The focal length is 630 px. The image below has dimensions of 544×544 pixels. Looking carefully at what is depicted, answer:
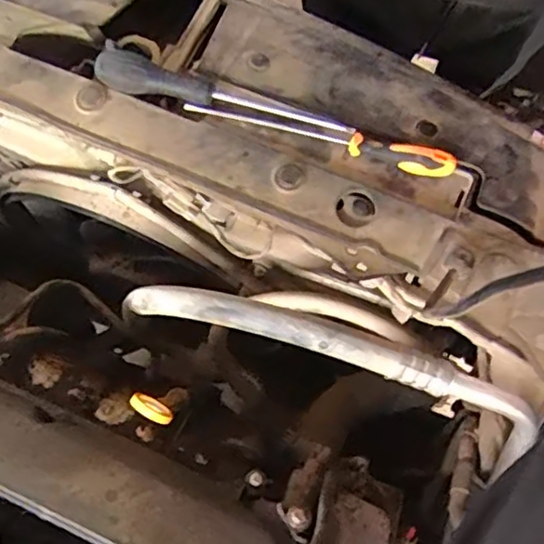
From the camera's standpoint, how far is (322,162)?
1.734ft

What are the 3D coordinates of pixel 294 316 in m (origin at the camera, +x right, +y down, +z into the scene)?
(0.016, 0.032, 0.453)

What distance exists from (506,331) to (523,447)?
0.09 metres

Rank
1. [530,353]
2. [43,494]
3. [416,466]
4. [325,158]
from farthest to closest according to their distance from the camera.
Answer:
[416,466], [325,158], [530,353], [43,494]

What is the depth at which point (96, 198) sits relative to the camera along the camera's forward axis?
62.5 cm

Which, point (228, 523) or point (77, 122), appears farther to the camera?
point (77, 122)

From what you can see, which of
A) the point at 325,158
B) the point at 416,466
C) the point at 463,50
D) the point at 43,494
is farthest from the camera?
the point at 416,466

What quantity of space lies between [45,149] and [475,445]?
0.57 metres

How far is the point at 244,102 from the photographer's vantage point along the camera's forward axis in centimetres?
53.4

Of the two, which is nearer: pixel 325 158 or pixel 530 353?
pixel 530 353

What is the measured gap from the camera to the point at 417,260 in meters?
0.49

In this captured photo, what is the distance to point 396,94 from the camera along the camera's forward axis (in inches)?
21.63

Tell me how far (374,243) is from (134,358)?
674mm

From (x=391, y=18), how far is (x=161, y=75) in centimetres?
30.8

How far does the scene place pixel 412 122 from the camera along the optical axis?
1.760ft

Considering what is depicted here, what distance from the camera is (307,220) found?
1.645ft

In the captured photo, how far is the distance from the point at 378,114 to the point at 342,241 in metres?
0.12

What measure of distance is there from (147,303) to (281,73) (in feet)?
0.76

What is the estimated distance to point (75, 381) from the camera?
0.62m

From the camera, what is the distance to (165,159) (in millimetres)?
519

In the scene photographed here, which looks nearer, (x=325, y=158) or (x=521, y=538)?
(x=521, y=538)

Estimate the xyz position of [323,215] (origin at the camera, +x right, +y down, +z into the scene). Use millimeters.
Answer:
(41, -45, 503)

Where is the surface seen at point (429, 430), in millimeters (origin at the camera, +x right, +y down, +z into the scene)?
(201, 202, 810)
